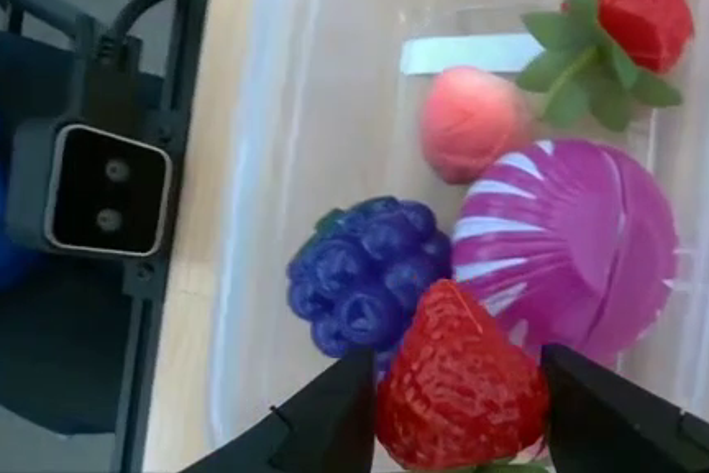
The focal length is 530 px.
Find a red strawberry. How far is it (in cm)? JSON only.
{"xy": [463, 393], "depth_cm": 8.9}
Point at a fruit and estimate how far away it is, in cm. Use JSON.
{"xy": [373, 257], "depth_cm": 12.6}
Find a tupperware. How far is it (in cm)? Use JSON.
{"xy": [355, 36], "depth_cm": 18.9}
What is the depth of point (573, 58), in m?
0.133
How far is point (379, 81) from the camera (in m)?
0.184
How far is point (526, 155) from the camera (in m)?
0.115
